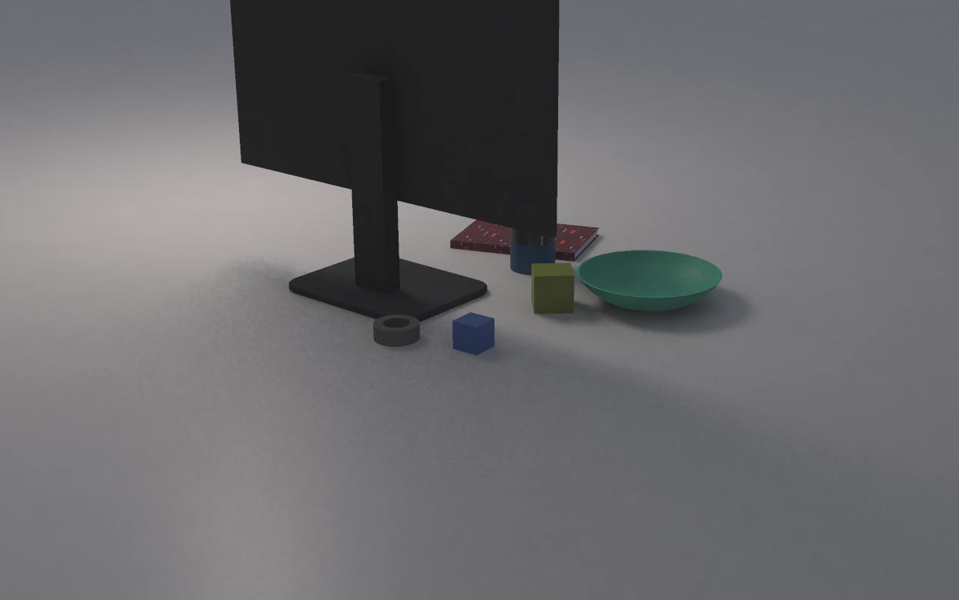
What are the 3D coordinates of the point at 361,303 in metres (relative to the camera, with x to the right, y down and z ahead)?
(-0.146, 0.004, 1.736)

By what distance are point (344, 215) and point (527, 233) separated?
391 millimetres

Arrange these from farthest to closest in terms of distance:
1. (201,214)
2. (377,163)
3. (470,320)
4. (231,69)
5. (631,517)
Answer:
(231,69) > (201,214) > (377,163) > (470,320) > (631,517)

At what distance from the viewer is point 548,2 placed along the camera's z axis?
1.51 m

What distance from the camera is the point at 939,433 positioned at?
140.2 cm

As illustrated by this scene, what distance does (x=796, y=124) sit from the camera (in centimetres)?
265.7

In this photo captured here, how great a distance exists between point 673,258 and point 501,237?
0.27 m

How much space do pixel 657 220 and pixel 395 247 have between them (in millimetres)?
497

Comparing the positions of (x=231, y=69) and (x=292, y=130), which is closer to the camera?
(x=292, y=130)

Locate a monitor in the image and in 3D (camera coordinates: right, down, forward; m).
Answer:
(404,126), at (-0.091, -0.210, 1.703)

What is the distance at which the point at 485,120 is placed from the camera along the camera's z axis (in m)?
1.62

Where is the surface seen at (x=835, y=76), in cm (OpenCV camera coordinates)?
(78.0, -48.8, 307.2)

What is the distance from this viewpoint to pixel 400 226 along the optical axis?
6.790ft

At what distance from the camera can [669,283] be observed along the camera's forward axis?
1806 mm

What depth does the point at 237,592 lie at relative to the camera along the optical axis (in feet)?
3.73

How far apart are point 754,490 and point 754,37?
2.45m

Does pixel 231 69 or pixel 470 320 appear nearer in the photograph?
pixel 470 320

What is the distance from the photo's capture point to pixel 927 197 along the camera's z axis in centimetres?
218.6
